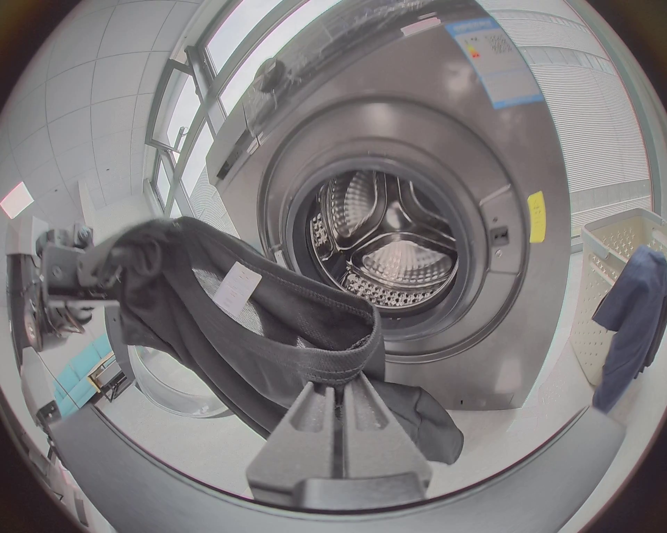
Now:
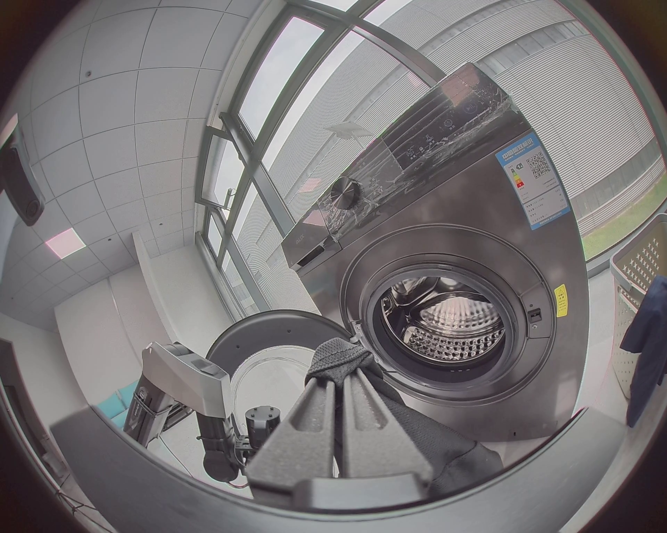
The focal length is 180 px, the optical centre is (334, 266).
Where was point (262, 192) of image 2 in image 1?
[215, 131]
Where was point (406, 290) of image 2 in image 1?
[349, 231]
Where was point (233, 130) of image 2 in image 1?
[196, 64]
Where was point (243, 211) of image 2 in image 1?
[194, 153]
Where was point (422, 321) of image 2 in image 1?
[364, 268]
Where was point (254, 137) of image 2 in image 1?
[216, 72]
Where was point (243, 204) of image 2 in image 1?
[195, 145]
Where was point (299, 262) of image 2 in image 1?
[218, 174]
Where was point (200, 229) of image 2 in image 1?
[150, 175]
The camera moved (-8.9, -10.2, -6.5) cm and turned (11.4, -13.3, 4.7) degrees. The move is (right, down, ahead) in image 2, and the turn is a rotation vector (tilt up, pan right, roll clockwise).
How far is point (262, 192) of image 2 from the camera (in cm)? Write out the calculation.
Match in image 1: (215, 131)
Lens distortion: too large to triangulate
Estimated depth: about 150.9 cm
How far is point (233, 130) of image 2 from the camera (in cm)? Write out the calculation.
Match in image 1: (196, 64)
Lens distortion: too large to triangulate
Estimated depth: about 152.3 cm
